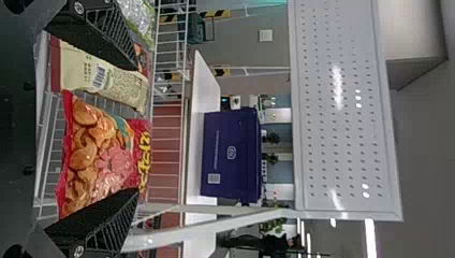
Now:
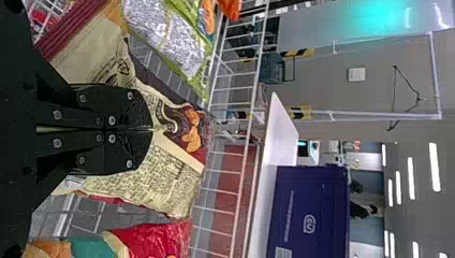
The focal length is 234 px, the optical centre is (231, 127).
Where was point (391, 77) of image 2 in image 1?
hidden
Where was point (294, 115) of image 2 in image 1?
[216, 72]
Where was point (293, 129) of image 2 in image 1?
[215, 84]
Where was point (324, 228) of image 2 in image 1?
[242, 153]
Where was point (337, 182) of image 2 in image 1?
[249, 119]
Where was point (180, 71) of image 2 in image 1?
[138, 30]
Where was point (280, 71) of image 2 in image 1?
[201, 31]
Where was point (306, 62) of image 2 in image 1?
[223, 24]
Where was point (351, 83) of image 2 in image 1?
[261, 43]
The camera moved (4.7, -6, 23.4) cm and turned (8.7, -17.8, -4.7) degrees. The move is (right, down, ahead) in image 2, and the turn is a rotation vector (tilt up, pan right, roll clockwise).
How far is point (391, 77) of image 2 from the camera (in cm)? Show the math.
Match in image 1: hidden, so can't triangulate
Depth by eye ≈ 184.8 cm
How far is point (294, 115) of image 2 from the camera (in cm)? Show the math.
Match in image 1: (216, 72)
Lens distortion: small
Without the rotation = (216, 72) rotated by (-8.7, 17.8, 4.7) degrees = (293, 110)
Shift in y = 110 − 115 = -5 px, too small to triangulate
Depth by eye ≈ 209.9 cm
